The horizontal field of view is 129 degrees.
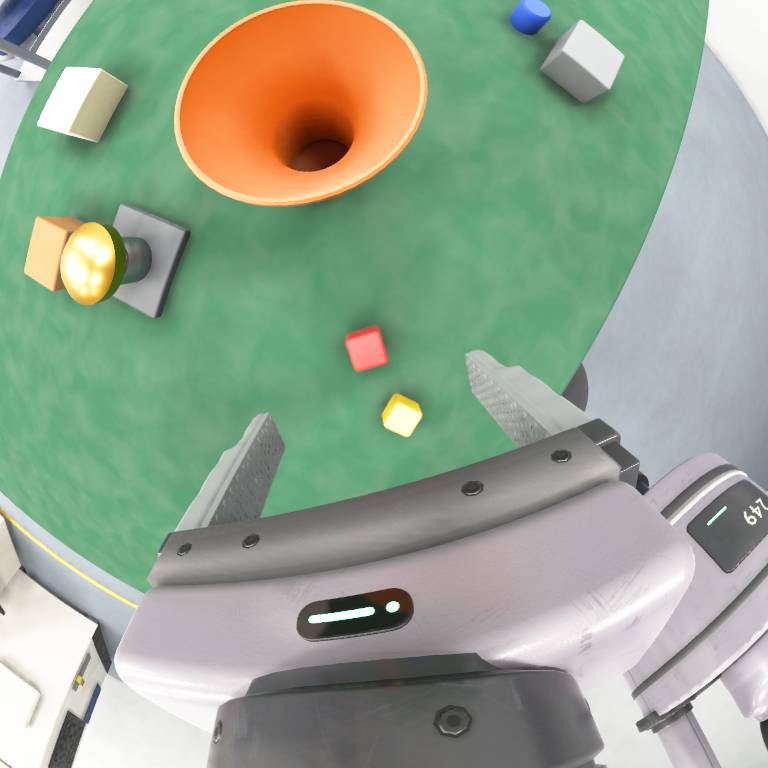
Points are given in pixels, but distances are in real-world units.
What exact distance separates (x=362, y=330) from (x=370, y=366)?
0.033 meters

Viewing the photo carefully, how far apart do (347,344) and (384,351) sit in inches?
1.22

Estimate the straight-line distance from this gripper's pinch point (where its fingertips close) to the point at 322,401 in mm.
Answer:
148

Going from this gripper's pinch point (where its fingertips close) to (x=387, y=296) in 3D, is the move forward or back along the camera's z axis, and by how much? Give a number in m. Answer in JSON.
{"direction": "forward", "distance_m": 0.109}

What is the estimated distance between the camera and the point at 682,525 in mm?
274

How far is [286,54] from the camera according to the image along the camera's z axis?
0.122m

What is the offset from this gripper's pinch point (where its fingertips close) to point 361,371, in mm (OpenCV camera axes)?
(-14, -22, 131)

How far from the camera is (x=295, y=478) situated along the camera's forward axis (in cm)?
35.3

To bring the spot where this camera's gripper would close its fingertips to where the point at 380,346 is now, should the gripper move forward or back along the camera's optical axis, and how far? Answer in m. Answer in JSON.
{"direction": "forward", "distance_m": 0.094}

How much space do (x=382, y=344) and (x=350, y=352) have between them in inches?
1.07

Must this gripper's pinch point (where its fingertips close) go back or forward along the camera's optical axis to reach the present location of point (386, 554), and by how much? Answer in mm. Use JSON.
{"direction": "back", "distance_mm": 128}

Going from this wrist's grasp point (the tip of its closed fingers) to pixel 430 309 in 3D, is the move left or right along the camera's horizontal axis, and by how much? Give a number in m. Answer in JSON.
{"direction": "right", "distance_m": 0.049}

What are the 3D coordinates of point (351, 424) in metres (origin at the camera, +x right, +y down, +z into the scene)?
(-0.032, 0.040, 0.335)

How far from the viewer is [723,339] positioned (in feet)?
3.891

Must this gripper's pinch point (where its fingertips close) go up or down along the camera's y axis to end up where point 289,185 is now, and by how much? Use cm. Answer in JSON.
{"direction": "up", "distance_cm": 11.6}

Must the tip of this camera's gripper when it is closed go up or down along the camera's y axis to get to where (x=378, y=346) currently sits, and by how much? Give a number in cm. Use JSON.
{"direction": "up", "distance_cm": 4.1}

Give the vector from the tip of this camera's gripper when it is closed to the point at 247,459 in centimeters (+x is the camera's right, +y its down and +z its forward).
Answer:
(-5.3, 2.3, -4.6)

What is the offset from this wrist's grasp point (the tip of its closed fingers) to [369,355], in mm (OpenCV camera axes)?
(-5, -34, 95)

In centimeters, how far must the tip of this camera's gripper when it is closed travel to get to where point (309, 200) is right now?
10.8

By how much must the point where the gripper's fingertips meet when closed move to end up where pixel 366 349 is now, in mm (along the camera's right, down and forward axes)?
(-7, -39, 93)
